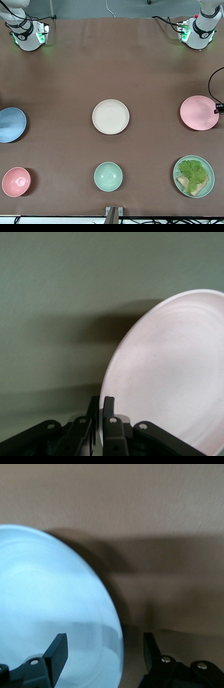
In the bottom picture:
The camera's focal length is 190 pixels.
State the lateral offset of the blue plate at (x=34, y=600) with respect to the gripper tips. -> Left by 7.6 cm.
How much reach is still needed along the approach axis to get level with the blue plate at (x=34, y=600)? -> 3.6 cm.
